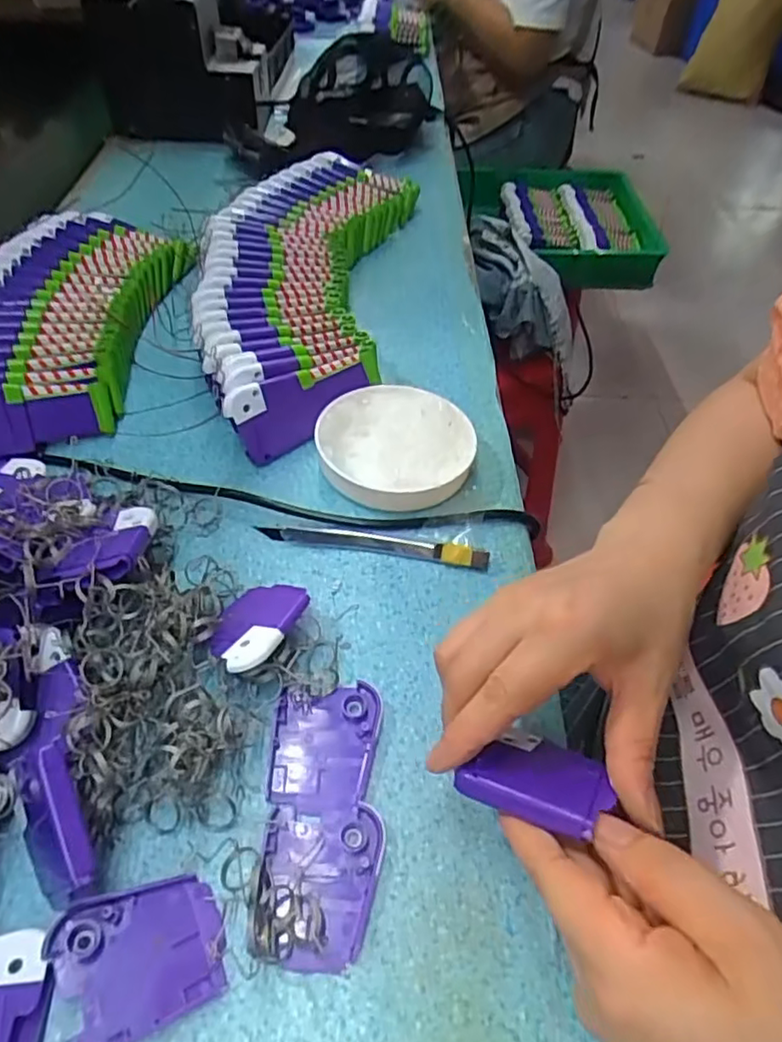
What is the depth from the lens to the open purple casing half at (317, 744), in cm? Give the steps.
Edge pixels: (337, 688), (337, 809)
Actual size parallel to the image plane: about 6.0 cm
Size in pixels = 809 - 688 = 121 px
Focal length: about 620 px
Distance = focal length * actual size / size in pixels = 620 * 6.0 / 121 = 30.7 cm
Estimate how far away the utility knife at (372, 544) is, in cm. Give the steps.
Edge pixels: (256, 526), (489, 562)
Actual size parallel to the image plane: about 14.6 cm
Size in pixels = sqrt((489 - 256)^2 + (562 - 526)^2) = 236 px
Distance = focal length * actual size / size in pixels = 620 * 14.6 / 236 = 38.4 cm
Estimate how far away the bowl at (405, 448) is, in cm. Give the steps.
Edge pixels: (315, 446), (477, 446)
Actual size parallel to the image plane: about 11.2 cm
Size in pixels = 477 - 315 = 162 px
Distance = focal length * actual size / size in pixels = 620 * 11.2 / 162 = 42.9 cm
